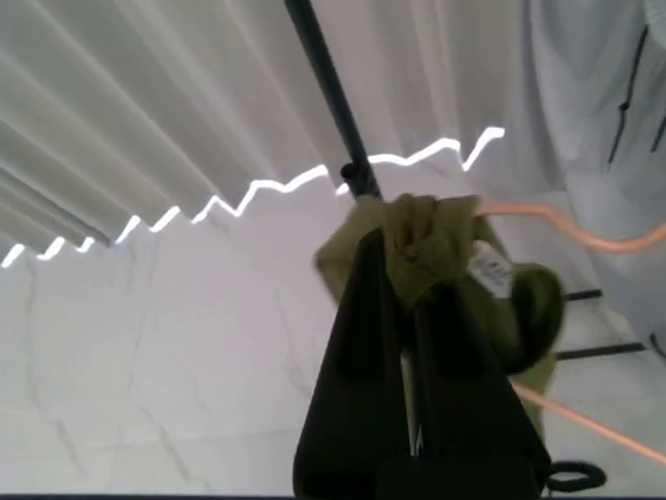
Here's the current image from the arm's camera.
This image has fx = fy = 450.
### please estimate depth for pixel 296,150
roughly 1.41 m

### For pixel 49,31 and pixel 39,381, which is farther from the camera?
pixel 39,381

### Can you tell how far pixel 68,188 is from the camera?
roughly 1.46 m

### Could you estimate how far pixel 29,42 is from the camera?
roughly 1.04 m

### For my depth test, please say which of pixel 218,259 and pixel 598,202 is the farther object.
pixel 218,259

### Using depth, how far is pixel 49,31 from pixel 39,381?
roughly 1.05 m

